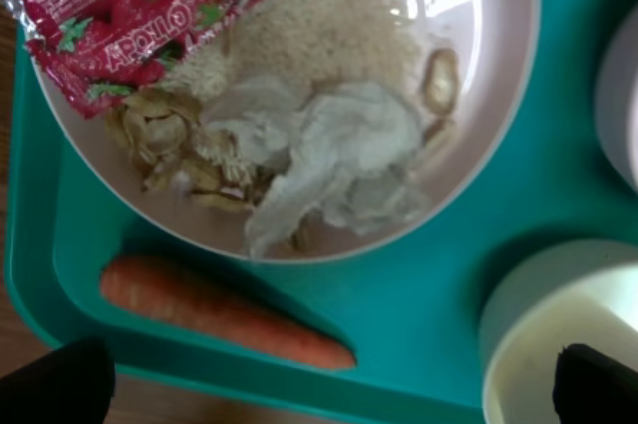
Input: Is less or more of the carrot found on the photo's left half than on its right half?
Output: more
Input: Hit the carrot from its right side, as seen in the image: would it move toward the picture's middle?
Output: no
